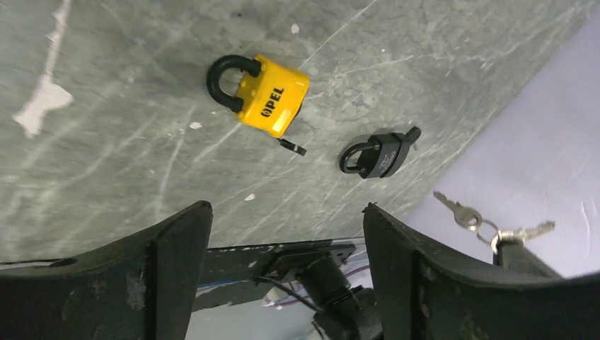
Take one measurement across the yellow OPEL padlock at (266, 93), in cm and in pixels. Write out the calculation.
Real span: about 4.3 cm
Edge pixels: (249, 124), (282, 67)
Span in pixels = sqrt((282 - 249)^2 + (124 - 67)^2) = 66 px
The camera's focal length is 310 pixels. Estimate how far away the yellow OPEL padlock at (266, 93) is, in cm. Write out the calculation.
Distance = focal length * real span / span in pixels = 310 * 4.3 / 66 = 20.2 cm
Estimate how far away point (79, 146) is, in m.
0.18
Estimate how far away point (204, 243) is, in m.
0.14
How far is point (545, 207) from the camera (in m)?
0.53
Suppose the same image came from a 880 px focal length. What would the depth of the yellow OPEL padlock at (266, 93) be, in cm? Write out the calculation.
Distance = focal length * real span / span in pixels = 880 * 4.3 / 66 = 57.3 cm
